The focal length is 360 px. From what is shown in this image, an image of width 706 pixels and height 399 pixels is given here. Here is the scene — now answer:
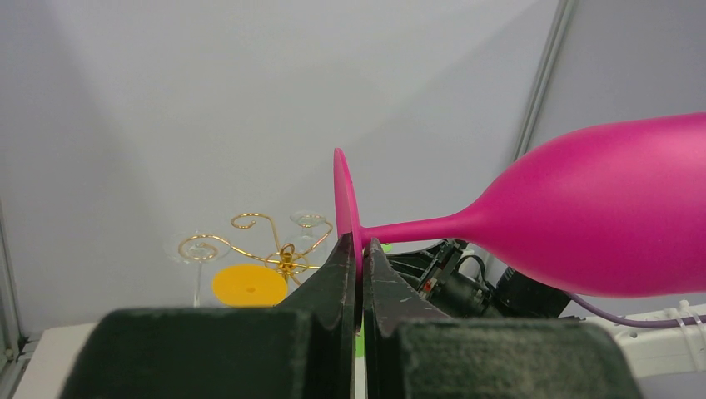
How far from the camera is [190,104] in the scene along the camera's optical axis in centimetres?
67.2

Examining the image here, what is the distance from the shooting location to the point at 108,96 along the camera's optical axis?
2.015ft

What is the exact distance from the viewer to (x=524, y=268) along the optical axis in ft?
0.479

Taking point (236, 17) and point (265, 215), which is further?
point (265, 215)

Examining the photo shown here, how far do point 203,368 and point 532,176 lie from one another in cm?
14.1

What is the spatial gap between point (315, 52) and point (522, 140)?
0.668 m

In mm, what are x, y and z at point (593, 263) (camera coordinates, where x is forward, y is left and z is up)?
(135, -88, -24)

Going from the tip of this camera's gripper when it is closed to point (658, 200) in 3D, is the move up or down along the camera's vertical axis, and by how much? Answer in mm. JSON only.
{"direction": "up", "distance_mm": 19}

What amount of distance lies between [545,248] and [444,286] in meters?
0.311

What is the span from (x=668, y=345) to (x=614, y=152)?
36.7cm

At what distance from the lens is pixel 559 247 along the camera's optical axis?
13.7 centimetres

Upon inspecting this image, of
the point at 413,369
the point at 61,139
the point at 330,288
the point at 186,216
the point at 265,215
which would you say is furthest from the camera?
the point at 265,215

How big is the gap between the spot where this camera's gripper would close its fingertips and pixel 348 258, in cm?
3.5

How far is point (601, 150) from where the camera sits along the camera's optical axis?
136 mm

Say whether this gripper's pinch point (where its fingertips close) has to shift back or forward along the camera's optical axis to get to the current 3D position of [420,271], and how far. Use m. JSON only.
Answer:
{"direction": "forward", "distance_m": 0.306}

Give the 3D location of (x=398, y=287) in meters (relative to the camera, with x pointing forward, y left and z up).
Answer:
(0.092, -0.010, -0.022)

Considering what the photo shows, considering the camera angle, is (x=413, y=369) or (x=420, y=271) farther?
(x=420, y=271)

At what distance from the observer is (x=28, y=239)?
0.641 metres

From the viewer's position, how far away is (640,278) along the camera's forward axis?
0.440ft

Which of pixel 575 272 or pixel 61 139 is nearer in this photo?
pixel 575 272

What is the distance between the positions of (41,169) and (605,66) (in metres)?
1.212

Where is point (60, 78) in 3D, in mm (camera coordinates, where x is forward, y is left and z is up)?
(579, 486, 198)

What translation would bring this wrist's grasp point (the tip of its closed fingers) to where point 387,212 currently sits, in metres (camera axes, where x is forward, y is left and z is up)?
(0.818, -0.077, -0.015)

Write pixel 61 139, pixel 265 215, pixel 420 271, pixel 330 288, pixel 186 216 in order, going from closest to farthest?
pixel 330 288 → pixel 420 271 → pixel 61 139 → pixel 186 216 → pixel 265 215

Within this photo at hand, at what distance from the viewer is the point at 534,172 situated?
0.469 ft

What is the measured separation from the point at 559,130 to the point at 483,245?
98.9cm

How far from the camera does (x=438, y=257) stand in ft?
1.534
